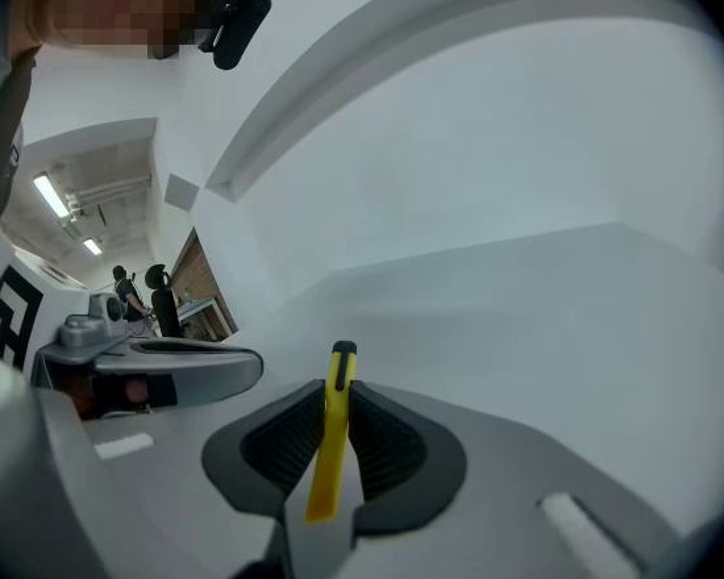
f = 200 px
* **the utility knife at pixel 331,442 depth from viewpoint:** 9.0 cm
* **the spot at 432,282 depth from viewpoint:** 43.6 cm
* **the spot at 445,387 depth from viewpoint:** 19.5 cm
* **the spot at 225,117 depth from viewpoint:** 59.4 cm
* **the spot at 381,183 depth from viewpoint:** 60.1 cm
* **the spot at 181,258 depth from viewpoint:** 213.7 cm
